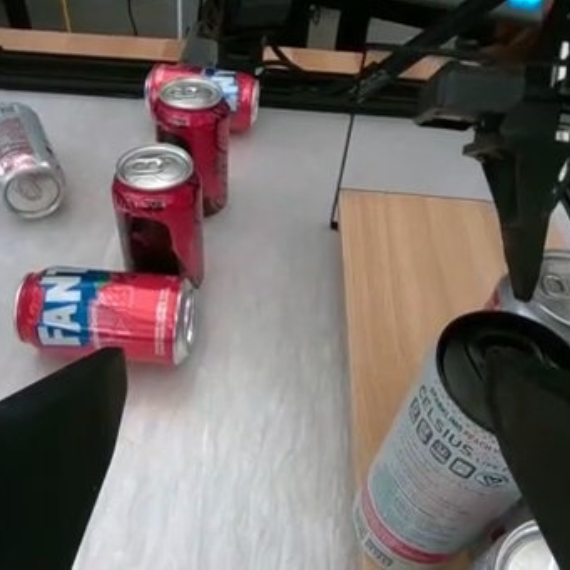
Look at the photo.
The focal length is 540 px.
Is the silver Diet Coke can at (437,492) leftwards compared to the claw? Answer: Nope.
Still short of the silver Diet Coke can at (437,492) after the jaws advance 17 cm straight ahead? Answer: Nope.
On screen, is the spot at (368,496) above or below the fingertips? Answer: Below.
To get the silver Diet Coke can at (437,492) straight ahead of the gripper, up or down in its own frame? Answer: Down.
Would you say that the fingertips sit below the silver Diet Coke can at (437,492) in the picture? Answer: Nope.
